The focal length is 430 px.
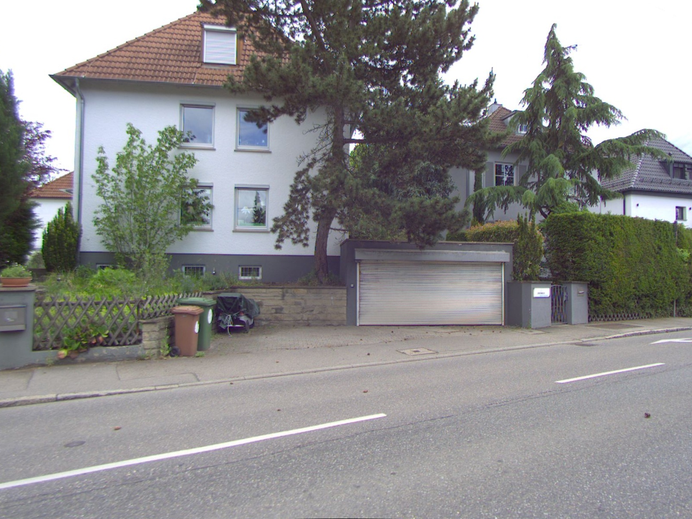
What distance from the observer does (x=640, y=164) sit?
30049mm

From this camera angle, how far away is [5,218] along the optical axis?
13.3 meters

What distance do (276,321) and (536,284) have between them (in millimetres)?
8129

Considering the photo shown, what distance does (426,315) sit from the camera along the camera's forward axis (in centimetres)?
1352

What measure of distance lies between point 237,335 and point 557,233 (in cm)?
1150

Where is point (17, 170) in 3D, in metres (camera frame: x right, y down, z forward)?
(-8.66, -2.25, 11.27)

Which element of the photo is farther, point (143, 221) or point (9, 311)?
point (143, 221)

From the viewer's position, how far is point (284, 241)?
587 inches

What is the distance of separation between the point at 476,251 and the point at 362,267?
3688mm

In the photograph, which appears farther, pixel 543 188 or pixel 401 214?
pixel 543 188

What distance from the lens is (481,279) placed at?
13756 millimetres

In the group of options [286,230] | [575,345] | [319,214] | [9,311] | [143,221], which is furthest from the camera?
[143,221]

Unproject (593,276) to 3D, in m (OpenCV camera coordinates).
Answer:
(8.59, 0.56, 14.72)

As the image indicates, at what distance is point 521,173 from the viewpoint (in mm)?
19674

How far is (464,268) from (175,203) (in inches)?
375

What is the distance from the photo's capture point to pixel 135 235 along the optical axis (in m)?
13.1

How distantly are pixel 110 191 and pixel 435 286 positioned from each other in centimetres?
1115

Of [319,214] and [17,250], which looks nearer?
[319,214]

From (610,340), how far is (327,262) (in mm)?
8723

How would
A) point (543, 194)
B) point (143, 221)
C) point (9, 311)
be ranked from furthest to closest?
1. point (543, 194)
2. point (143, 221)
3. point (9, 311)

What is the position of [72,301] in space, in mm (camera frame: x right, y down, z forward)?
(-4723, 700, 7363)

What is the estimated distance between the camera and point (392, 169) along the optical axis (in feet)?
47.0

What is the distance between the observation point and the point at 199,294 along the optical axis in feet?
29.4
